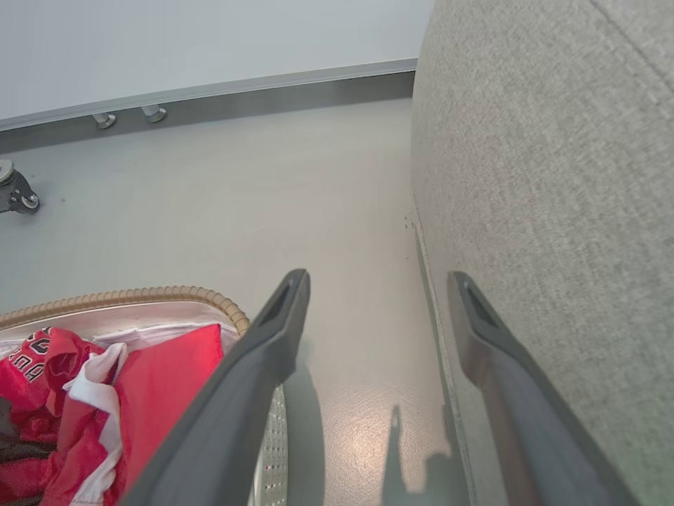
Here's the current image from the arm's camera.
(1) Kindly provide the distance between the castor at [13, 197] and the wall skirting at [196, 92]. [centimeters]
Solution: 31.6 centimeters.
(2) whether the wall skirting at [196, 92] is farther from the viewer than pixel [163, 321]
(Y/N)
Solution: Y.
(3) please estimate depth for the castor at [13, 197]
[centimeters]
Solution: 53.8 centimeters.
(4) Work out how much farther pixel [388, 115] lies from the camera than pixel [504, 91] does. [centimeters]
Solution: 43.1 centimeters.
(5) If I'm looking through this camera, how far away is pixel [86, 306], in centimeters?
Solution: 29.2 centimeters.
